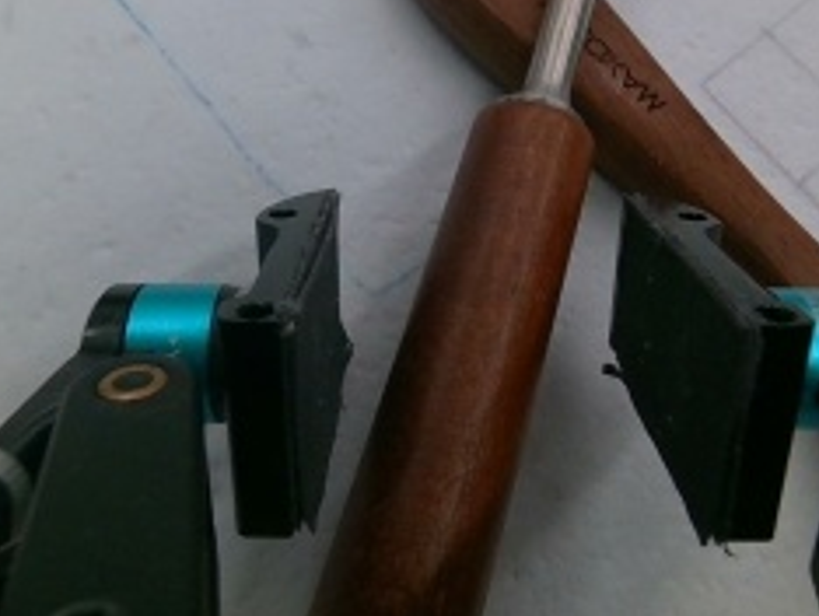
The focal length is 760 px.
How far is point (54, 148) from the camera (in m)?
0.117
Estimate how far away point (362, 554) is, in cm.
7.5
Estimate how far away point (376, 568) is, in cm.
7.4
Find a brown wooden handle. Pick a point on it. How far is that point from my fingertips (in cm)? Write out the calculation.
Where the fingertips would meet: at (470, 266), depth ≈ 11.4 cm
Brown wooden handle: at (404, 586), depth ≈ 7.4 cm
Ahead = object depth - fingertip depth = 7.4 - 11.4 = -4.0 cm
Right of the fingertips ≈ -1.0 cm
Down from the fingertips ≈ 2.8 cm
Distance = √(ahead² + right² + down²) = √((-4.0)² + (-1.0)² + 2.8²) = 5.0 cm
